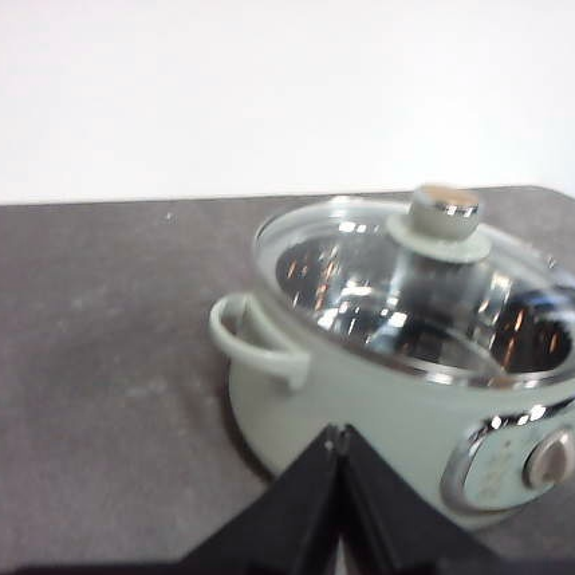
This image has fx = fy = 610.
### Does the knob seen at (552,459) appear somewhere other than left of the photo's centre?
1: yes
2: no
1

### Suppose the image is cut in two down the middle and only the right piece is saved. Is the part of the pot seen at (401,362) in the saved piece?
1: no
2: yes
2

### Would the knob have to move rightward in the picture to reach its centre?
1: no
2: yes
1

